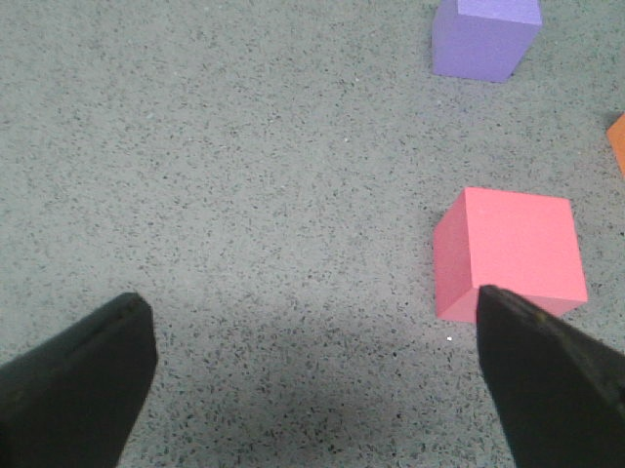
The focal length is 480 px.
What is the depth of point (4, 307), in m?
0.276
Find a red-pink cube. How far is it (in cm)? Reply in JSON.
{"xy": [510, 252], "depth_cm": 25.2}
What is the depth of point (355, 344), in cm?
28.3
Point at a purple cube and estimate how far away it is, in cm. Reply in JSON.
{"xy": [485, 36], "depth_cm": 35.5}
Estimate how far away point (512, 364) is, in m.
0.092
